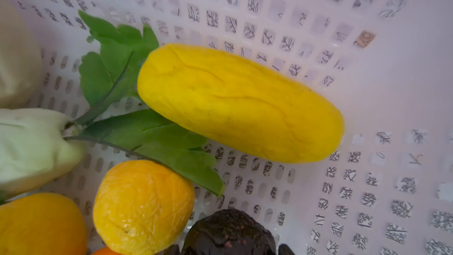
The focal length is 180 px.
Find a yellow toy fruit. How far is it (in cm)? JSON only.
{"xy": [230, 99], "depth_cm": 8.8}
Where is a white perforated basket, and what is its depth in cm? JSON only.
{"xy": [377, 214], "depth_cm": 8.7}
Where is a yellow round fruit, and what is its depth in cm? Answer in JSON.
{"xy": [143, 205], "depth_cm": 9.3}
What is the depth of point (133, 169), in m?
0.097
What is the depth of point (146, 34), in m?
0.112
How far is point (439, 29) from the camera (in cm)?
6.5
